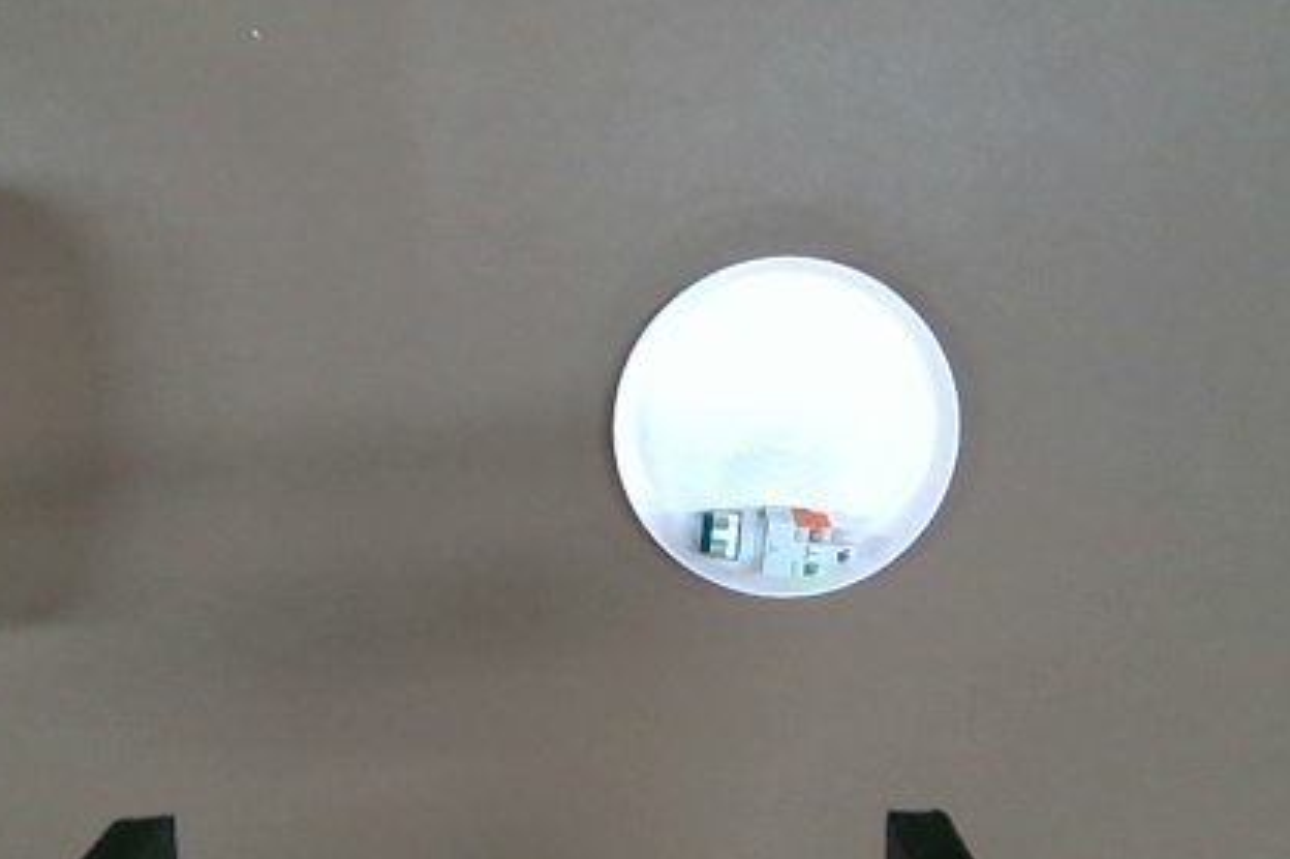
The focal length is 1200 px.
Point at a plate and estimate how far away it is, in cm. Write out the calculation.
Position in the image: (786, 382)
Edge pixels: (615, 427), (959, 427)
Size in pixels = 959 - 615 = 344 px
Actual size ≈ 18.6 cm
Distance from the camera = focal length × actual size / size in pixels = 1200 × 18.6 / 344 = 64.9 cm
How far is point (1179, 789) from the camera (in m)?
0.68
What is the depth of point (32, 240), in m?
0.67
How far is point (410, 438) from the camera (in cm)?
67.4
